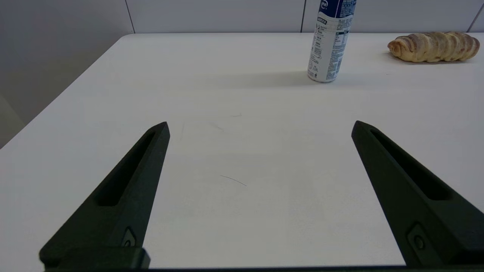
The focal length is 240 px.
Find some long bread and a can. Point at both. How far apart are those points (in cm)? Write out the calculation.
Long bread: pixel (434, 46), depth ≈ 43.5 cm
Can: pixel (329, 42), depth ≈ 35.2 cm
Offset across the image ≈ 22.0 cm
Depth offset = 43.5 − 35.2 = 8.3 cm
Straight-line distance = √(offset across the image² + depth offset²) = √(22.0² + 8.3²) = 23.5 cm
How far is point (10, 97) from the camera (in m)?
0.659
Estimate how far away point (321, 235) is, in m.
0.202
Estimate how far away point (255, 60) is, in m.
0.464
